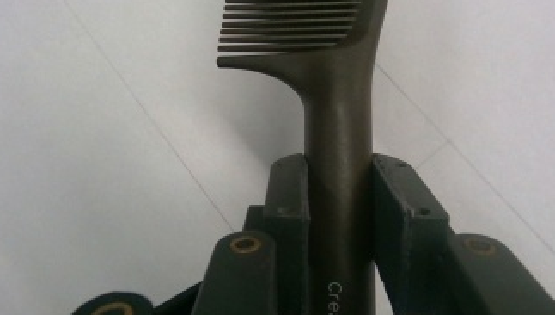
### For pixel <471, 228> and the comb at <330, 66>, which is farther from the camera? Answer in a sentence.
Looking at pixel <471, 228> and the comb at <330, 66>, the one further back is pixel <471, 228>.

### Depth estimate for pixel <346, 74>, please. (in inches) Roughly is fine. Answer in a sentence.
The range from the camera to pixel <346, 74> is 4 in.

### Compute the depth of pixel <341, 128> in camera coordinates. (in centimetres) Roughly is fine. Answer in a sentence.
Along the camera's viewing axis, pixel <341, 128> is 9 cm out.

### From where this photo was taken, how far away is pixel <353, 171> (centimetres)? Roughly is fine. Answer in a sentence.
From the lens, pixel <353, 171> is about 9 cm away.

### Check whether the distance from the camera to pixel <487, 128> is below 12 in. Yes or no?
yes

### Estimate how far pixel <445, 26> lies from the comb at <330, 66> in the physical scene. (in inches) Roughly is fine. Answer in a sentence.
The distance separating the comb at <330, 66> and pixel <445, 26> is roughly 4 in.

